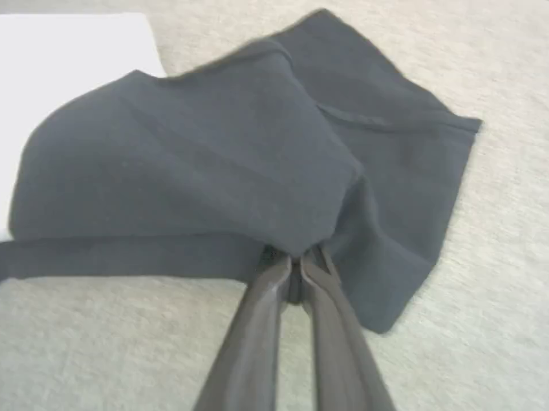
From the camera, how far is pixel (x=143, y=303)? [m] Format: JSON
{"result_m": 0.133}
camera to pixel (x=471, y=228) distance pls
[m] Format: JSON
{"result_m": 0.138}
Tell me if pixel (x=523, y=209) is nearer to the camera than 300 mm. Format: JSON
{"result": true}
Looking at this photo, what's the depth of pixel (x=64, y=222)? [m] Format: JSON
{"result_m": 0.127}
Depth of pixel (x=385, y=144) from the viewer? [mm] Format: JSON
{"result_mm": 147}
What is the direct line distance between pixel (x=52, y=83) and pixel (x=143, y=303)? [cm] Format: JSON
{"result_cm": 12.9}
